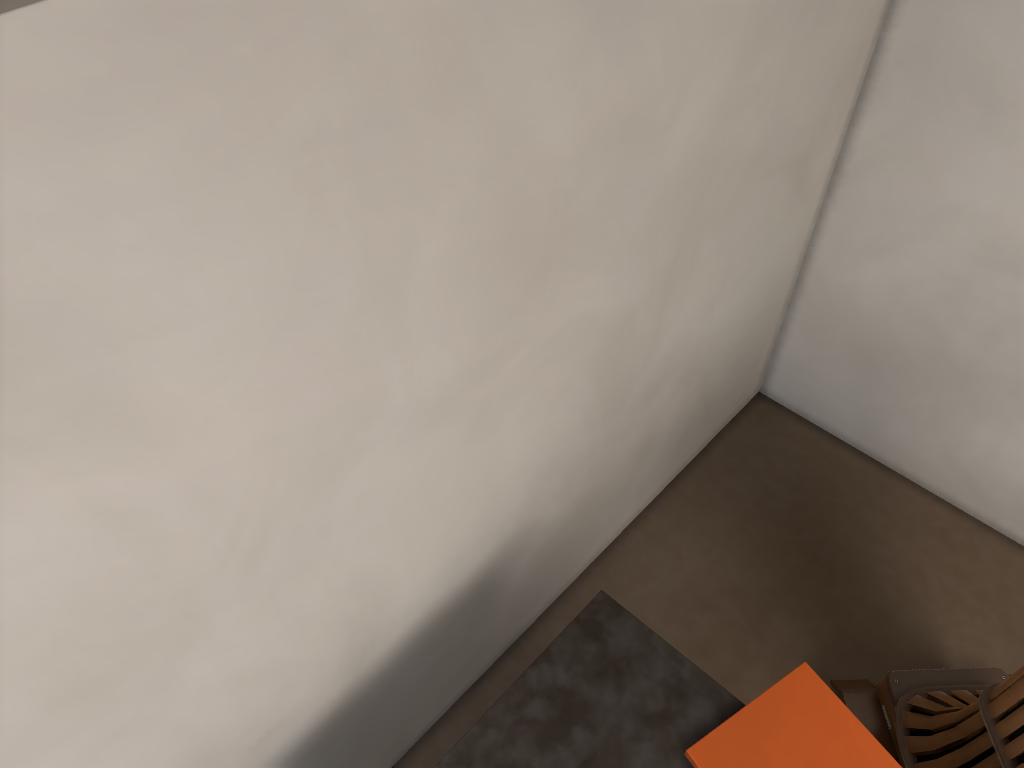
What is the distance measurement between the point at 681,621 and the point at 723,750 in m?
0.938

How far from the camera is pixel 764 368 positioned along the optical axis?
8.517 ft

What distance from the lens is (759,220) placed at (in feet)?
6.048

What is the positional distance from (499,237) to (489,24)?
0.976 ft

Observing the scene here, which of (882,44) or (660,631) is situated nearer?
(882,44)

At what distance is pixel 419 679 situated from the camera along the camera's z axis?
174.3cm

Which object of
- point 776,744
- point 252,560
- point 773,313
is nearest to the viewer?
point 252,560

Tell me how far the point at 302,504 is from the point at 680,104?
86.0 cm

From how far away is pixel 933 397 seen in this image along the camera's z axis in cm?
222.9

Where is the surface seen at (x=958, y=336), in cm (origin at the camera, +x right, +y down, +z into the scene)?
(116.7, -12.4, 207.3)

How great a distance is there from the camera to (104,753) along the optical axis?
1.043m

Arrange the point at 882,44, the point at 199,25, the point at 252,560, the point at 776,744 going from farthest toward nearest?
the point at 882,44
the point at 776,744
the point at 252,560
the point at 199,25

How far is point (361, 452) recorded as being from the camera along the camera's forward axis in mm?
1126

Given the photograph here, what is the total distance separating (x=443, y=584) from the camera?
157.5cm

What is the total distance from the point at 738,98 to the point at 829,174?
744 millimetres

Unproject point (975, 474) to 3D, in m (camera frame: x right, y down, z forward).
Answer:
(1.329, 0.259, 2.274)

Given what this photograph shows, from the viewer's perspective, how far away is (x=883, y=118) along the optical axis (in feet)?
6.219

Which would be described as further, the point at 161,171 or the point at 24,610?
the point at 24,610

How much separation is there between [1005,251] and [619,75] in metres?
1.264

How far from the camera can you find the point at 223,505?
965mm

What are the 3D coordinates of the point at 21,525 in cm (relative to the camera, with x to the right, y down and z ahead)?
(-47.2, 13.6, 76.3)

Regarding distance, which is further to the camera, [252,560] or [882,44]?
[882,44]

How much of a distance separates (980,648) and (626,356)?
1.318 m
